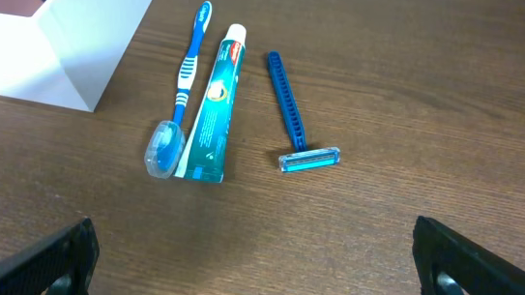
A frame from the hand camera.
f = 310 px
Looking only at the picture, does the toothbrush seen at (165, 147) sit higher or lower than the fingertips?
In the picture, the toothbrush seen at (165, 147) appears higher than the fingertips.
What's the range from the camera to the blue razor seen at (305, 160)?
Approximately 21.9 cm.
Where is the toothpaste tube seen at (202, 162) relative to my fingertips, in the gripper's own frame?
Move the gripper 3.2 cm left, 4.6 cm down and 11.7 cm forward.
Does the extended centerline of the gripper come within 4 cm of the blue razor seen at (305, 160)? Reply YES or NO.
NO
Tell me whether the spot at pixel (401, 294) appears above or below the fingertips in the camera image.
The spot at pixel (401, 294) appears below the fingertips in the camera image.
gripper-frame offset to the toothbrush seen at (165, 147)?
In the end effector's own frame, reaching the toothbrush seen at (165, 147) takes a move of 5.6 cm left, 3.3 cm down and 11.4 cm forward.
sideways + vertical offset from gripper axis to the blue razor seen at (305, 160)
To line the gripper up with the blue razor seen at (305, 160) in its own frame, it should move 3.9 cm right and 4.4 cm down.
